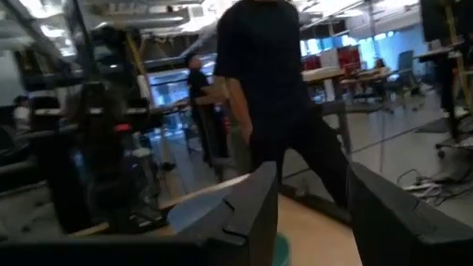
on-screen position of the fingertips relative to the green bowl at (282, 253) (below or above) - above
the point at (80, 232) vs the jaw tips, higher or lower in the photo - lower
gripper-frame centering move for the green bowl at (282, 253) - left 0.3 in / down 9.9 in
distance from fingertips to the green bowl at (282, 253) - 13.3 in
